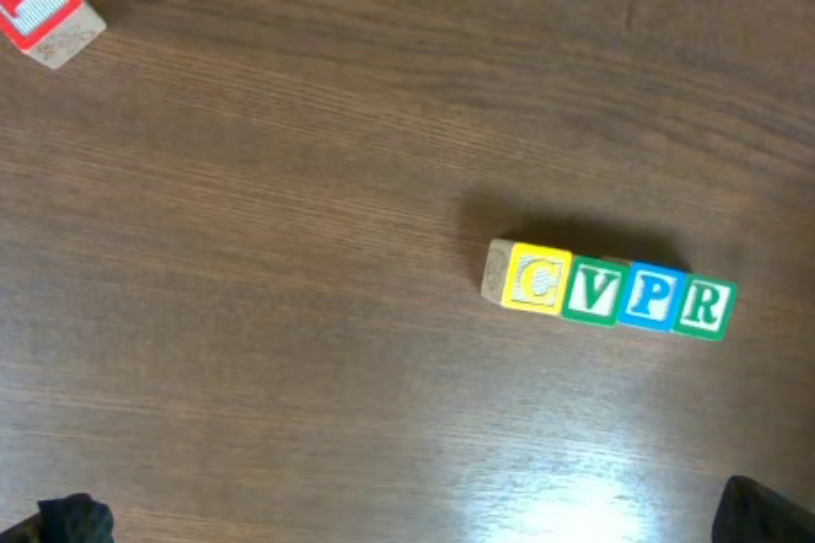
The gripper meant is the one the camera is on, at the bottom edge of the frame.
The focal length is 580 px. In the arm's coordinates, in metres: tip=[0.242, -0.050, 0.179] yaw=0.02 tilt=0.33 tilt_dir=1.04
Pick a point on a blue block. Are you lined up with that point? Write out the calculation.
Blue block: pixel (656, 284)
Going straight down, the gripper lands at: (321, 323)
Offset right in the image ≈ 0.156 m
Offset up in the image ≈ 0.021 m
Image right, in the arm's axes = (cos(yaw), sin(yaw)) = (cos(0.02), sin(0.02)) = (1.000, 0.020)
Image up, in the arm's axes = (-sin(yaw), cos(yaw)) = (-0.020, 1.000)
Move = offset right × image right + offset up × image up = 0.156 × (1.000, 0.020) + 0.021 × (-0.020, 1.000) = (0.156, 0.024) m
New position = tip + move = (0.242, -0.050) + (0.156, 0.024) = (0.398, -0.026) m
Distance to move = √(0.156² + 0.024²) = 0.158 m
Lined up (within 0.02 m)? 0.158 ≥ 0.02, so no
